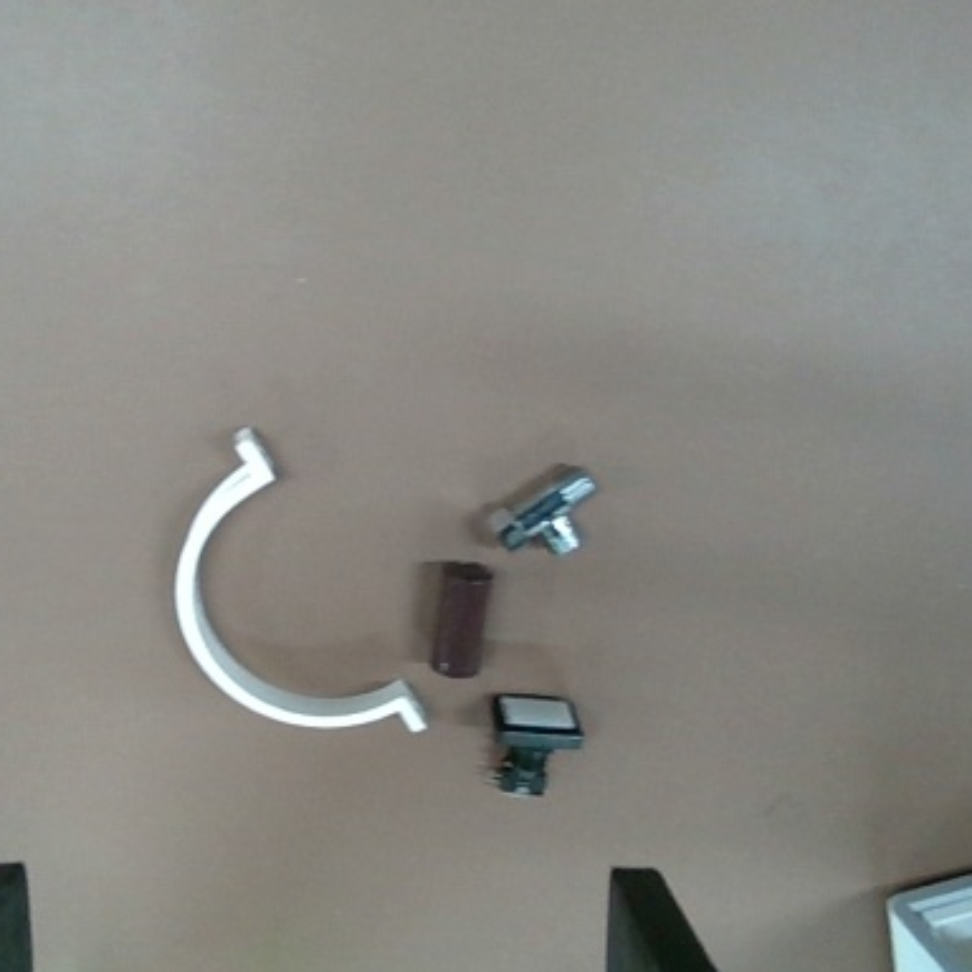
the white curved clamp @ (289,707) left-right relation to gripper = Left.
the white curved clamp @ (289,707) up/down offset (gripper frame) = 2.5in down.
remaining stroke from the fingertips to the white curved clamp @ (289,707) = 15.9in.
